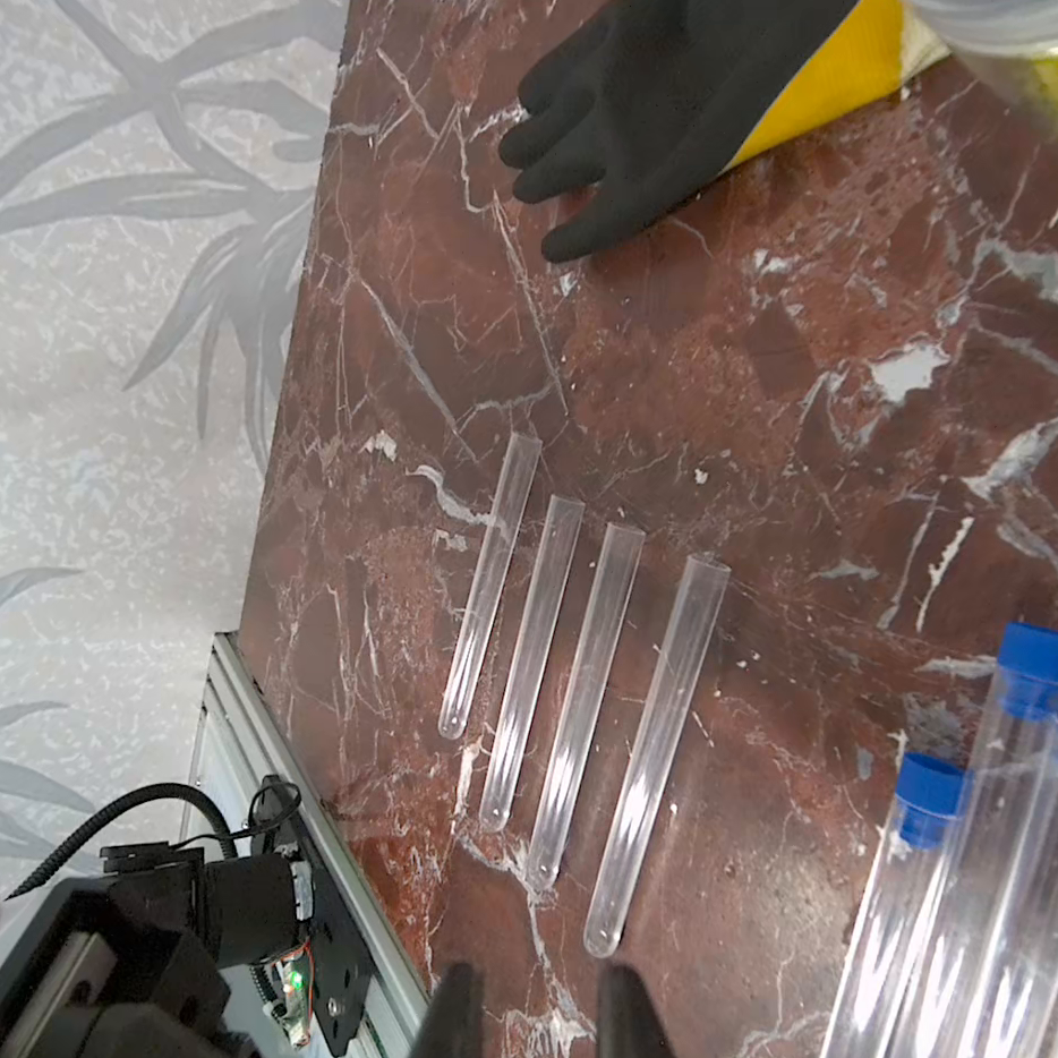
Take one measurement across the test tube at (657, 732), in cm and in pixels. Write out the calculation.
Physical size ≈ 15.2 cm
Edges: (592, 953), (709, 559)
Size in the image = sqrt((709 - 592)^2 + (953 - 559)^2) = 411 px
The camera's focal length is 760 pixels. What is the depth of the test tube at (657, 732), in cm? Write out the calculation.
Distance = focal length * physical size / size in the image = 760 * 15.2 / 411 = 28.1 cm
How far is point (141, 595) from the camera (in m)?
0.711
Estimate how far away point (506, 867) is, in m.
0.357
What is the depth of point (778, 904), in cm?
24.2
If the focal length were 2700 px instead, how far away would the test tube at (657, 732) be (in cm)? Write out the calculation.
Distance = focal length * physical size / size in the image = 2700 * 15.2 / 411 = 99.9 cm
